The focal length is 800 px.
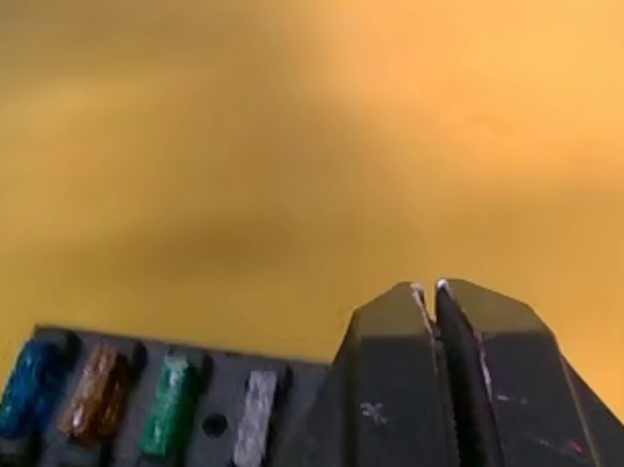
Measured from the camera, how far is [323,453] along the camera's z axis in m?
0.067

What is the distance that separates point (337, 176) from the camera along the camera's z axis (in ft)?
0.743

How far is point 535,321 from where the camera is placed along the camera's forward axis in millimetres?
79

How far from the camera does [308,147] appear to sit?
0.764 ft

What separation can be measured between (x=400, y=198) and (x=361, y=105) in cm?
3.7

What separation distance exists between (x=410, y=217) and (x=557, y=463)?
15.6 centimetres

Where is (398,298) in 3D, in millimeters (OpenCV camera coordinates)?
(9, 7, 86)

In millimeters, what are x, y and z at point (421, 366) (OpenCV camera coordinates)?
(10, 12, 73)

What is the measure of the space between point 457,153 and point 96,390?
0.390 ft

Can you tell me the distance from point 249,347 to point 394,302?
11.6 centimetres

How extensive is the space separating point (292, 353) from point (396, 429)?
0.130 m

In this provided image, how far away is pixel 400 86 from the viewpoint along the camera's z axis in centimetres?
24.5

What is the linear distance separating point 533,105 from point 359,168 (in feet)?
0.189

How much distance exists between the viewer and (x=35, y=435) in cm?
17.0

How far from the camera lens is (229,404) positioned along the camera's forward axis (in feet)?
0.558

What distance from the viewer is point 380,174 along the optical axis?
0.742 feet

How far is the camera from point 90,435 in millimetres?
167

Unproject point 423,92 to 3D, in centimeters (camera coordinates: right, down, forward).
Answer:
(3.4, -4.3, 24.3)
